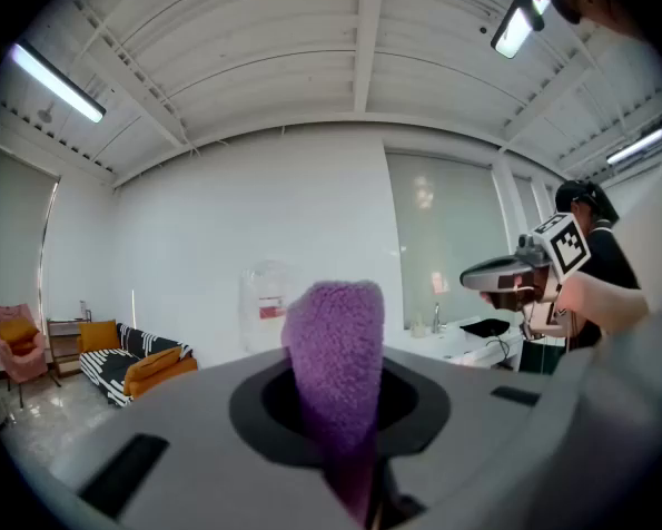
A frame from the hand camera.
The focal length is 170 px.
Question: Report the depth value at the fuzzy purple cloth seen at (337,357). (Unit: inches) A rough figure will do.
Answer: 2 inches.

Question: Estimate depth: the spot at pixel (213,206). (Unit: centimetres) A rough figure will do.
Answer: 137 centimetres.

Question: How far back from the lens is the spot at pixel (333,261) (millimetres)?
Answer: 1268 millimetres.

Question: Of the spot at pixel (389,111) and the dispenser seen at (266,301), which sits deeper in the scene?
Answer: The spot at pixel (389,111).

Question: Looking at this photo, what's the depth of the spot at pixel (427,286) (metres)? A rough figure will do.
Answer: 1.37 metres.

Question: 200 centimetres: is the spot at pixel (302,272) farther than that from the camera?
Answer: Nope.

